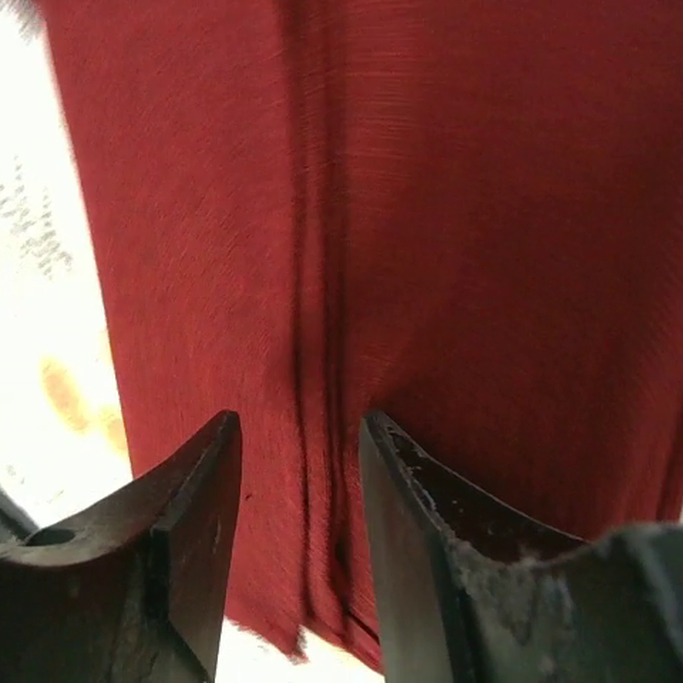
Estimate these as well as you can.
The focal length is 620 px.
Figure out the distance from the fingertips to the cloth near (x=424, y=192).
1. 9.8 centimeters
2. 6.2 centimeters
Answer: 2
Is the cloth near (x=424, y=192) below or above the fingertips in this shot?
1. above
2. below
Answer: 1
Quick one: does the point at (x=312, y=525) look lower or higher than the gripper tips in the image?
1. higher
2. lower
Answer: 2
